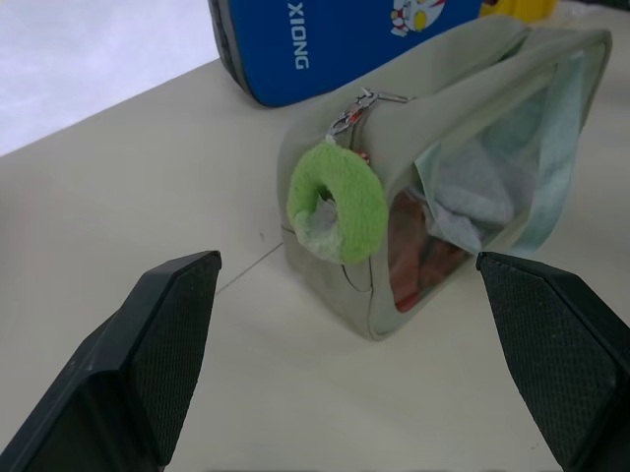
Operator: Please compute the straight-line distance between the surface at (543, 147) and the green plush keychain seen at (339, 203). (Unit: cm)
Robot: 18.0 centimetres.
Operator: Please compute the straight-line distance between the surface at (154, 355) and the surface at (510, 294). (Unit: cm)
Robot: 7.5 centimetres.
Operator: Please compute the straight-line distance between the surface at (235, 277) and the surface at (335, 208). (Unit: cm)
Robot: 16.4 centimetres.
